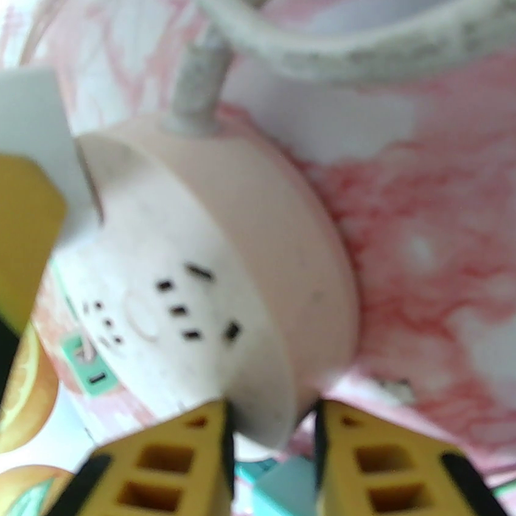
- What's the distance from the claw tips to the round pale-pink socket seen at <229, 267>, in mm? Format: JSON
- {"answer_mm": 47}
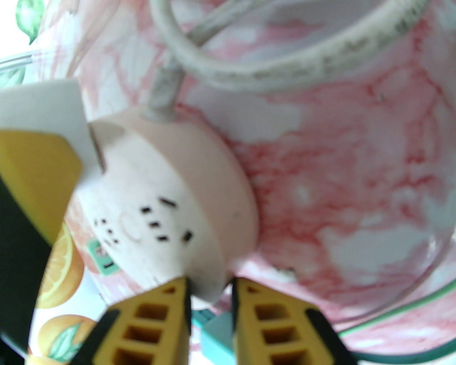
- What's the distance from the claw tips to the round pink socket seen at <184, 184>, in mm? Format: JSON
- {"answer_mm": 51}
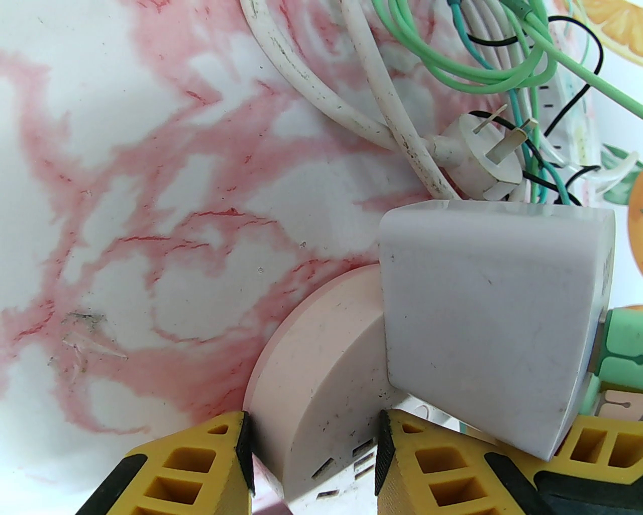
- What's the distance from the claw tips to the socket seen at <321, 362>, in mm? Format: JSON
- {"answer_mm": 27}
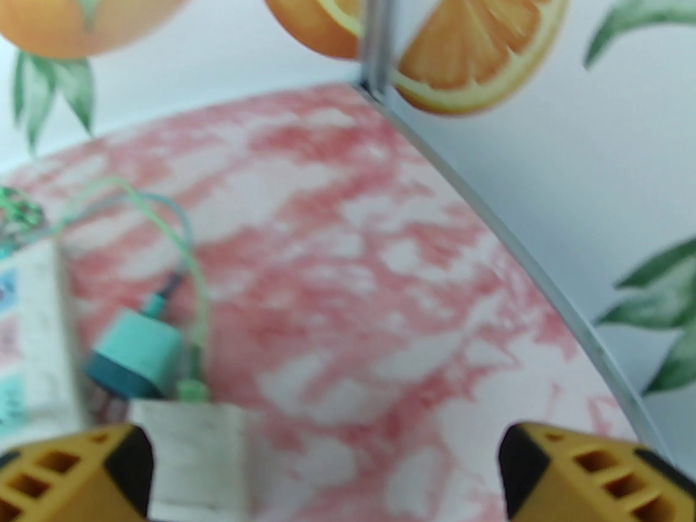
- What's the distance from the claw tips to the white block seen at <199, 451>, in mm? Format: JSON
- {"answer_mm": 89}
